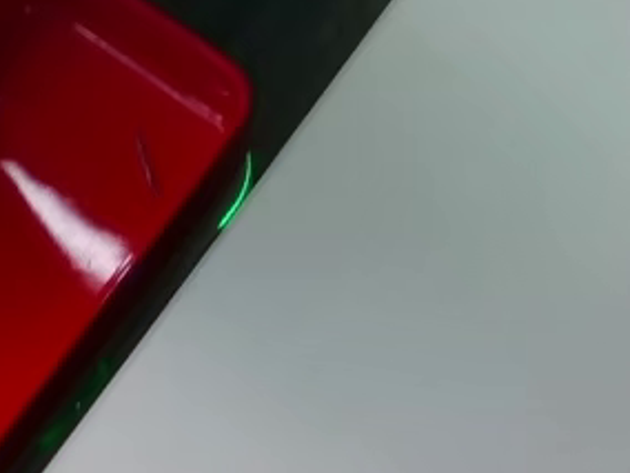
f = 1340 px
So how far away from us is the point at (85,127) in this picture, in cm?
76.8 centimetres
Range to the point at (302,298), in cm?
22.6 centimetres
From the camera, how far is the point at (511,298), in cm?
22.7 centimetres
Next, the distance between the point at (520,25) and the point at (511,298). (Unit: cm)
4.9 centimetres
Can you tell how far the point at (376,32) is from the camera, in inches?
9.3 inches
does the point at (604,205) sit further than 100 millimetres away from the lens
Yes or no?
yes
